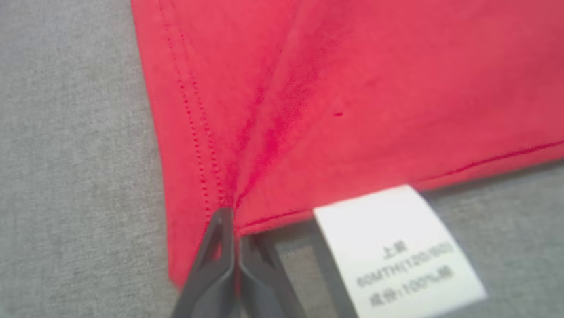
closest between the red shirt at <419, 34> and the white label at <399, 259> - The white label
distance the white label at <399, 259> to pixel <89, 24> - 15.7 cm
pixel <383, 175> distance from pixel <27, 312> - 11.6 cm
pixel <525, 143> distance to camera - 10.9 cm
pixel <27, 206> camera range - 10.5 cm
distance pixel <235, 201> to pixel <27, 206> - 7.5 cm
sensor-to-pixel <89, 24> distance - 14.4 cm
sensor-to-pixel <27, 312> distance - 9.2 cm
